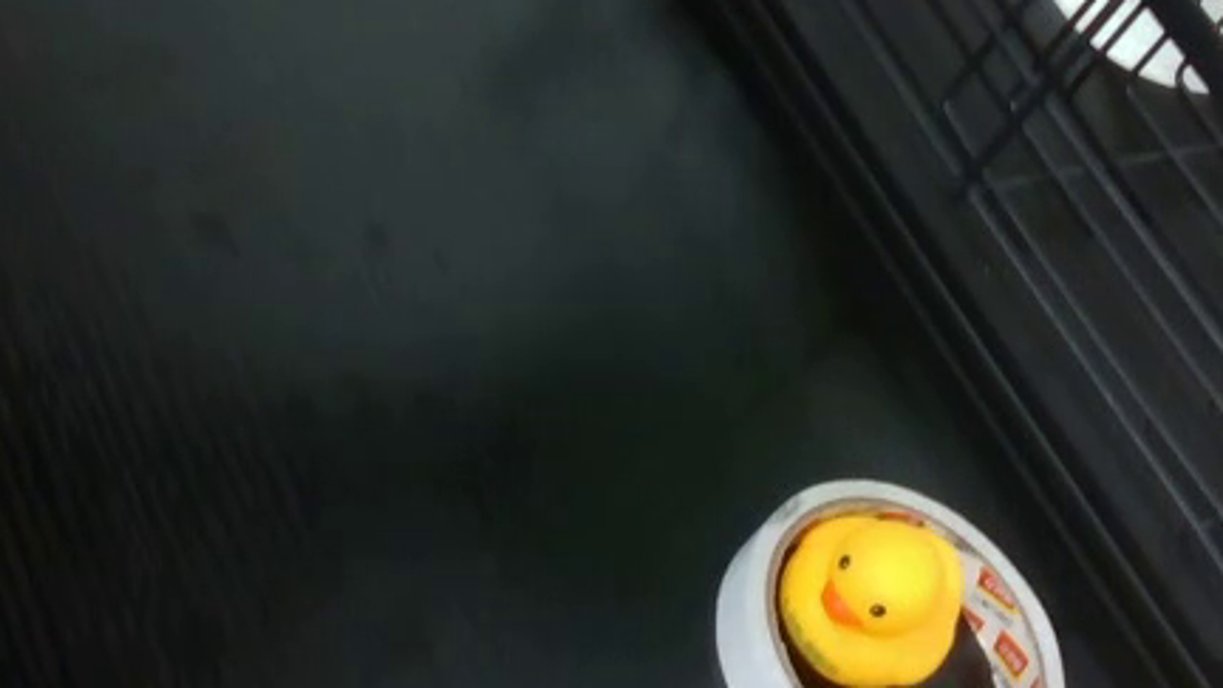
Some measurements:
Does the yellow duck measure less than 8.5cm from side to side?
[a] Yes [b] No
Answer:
a
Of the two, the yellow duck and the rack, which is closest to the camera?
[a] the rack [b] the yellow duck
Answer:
b
